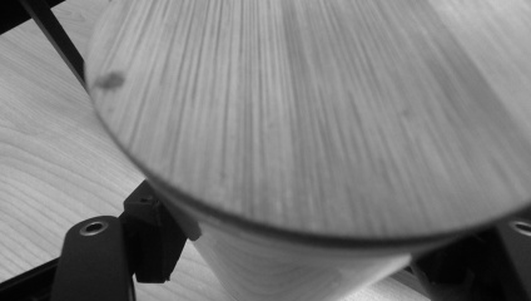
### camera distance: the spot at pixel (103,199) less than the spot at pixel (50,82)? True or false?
true

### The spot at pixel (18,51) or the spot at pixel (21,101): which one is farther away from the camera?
the spot at pixel (18,51)

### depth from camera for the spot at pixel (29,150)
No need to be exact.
~0.23 meters

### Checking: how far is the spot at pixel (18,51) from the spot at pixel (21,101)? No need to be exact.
~0.08 meters

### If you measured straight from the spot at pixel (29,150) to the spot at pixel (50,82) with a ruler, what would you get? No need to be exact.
~0.08 meters

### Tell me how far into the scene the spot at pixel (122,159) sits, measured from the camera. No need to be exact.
~0.22 meters

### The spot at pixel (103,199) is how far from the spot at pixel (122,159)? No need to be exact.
~0.03 meters

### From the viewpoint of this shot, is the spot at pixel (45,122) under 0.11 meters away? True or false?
false

